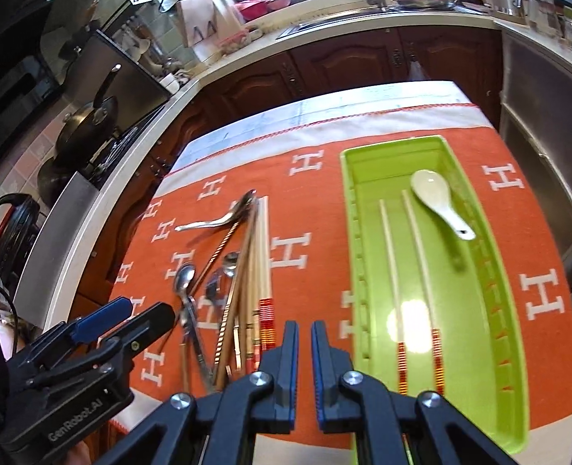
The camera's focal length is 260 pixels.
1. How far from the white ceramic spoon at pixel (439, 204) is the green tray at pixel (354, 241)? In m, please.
The segment joining the green tray at pixel (354, 241) and the white ceramic spoon at pixel (439, 204) has a length of 0.104 m.
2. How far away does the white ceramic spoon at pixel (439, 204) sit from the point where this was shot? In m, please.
From the lens, the white ceramic spoon at pixel (439, 204) is about 0.216 m away.
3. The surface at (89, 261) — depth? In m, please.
From the viewpoint of this photo, the surface at (89, 261) is 0.426 m away.
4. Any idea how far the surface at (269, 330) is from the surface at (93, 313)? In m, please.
Taking depth into account, the surface at (269, 330) and the surface at (93, 313) are 0.161 m apart.
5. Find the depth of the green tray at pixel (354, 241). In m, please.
The distance between the lens and the green tray at pixel (354, 241) is 0.197 m.
